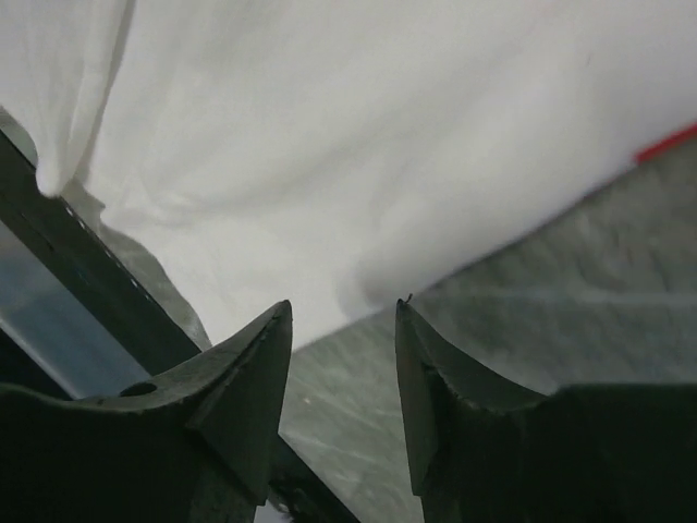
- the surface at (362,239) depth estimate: 160 millimetres.
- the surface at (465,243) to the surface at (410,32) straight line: 64 millimetres.
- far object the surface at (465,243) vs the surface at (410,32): The surface at (465,243).
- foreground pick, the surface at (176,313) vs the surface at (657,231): The surface at (657,231).
